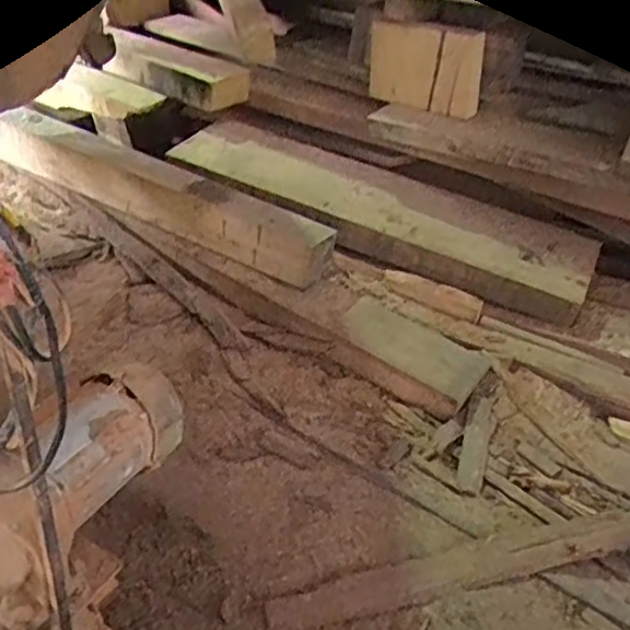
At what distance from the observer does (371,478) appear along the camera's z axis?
3.649ft

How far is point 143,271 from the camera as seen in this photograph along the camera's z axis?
150.0cm

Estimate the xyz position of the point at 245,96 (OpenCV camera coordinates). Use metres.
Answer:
(-0.206, -0.648, 2.022)

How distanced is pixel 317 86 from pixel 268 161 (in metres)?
0.458

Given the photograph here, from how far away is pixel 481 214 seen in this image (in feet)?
5.345

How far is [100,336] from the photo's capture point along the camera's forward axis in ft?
4.488

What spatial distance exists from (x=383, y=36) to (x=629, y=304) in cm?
87.2

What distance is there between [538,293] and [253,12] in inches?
43.66

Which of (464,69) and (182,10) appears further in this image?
(182,10)

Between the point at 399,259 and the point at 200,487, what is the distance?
69.7 cm

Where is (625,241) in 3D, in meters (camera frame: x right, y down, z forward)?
(0.642, -0.153, 1.405)

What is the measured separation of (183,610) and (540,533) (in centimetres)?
53.1

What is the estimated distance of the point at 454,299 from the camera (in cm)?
143.9

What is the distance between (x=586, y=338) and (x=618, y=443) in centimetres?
26.0

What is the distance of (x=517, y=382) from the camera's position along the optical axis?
1297 mm

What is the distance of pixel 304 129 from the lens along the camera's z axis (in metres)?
1.935

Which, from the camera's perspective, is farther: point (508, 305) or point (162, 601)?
point (508, 305)

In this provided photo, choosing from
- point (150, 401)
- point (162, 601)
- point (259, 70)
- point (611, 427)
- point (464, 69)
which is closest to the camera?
point (150, 401)

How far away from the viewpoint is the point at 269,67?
199.8cm

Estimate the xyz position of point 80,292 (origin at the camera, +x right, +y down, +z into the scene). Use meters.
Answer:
(-0.516, -0.049, 1.501)

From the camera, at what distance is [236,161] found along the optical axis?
173.9 cm

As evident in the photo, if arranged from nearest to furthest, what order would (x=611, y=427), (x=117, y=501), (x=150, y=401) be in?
(x=150, y=401) < (x=117, y=501) < (x=611, y=427)

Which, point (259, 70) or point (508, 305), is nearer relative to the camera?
point (508, 305)
